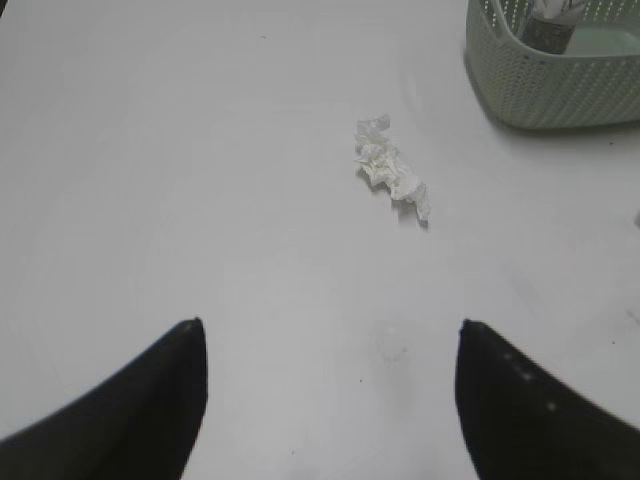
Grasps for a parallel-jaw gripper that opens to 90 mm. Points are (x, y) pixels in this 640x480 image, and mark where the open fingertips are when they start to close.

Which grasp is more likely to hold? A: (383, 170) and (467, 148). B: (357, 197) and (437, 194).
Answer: B

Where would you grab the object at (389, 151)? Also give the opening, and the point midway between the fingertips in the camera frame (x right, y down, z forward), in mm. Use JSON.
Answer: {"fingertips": [[354, 187], [420, 170]], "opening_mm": 57, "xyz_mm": [53, -39, 398]}

